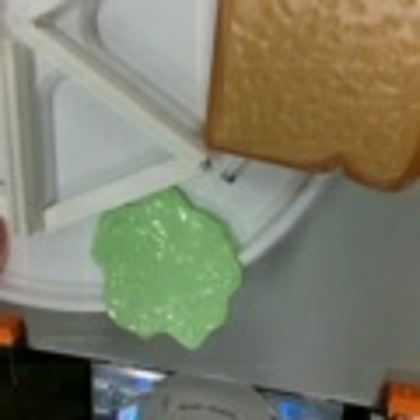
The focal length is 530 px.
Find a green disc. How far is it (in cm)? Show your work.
Pixel: (169, 267)
Opposite edges: (144, 196), (195, 349)
Size in pixels = sqrt((195 - 144)**2 + (349 - 196)**2) = 161 px
Actual size ~ 7.4 cm
Distance = focal length * actual size / size in pixels = 530 * 7.4 / 161 = 24.4 cm
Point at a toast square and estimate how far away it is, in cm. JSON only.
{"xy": [320, 89], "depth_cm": 18.6}
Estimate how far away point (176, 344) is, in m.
0.376
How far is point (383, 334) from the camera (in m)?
0.346
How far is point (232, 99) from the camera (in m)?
0.199
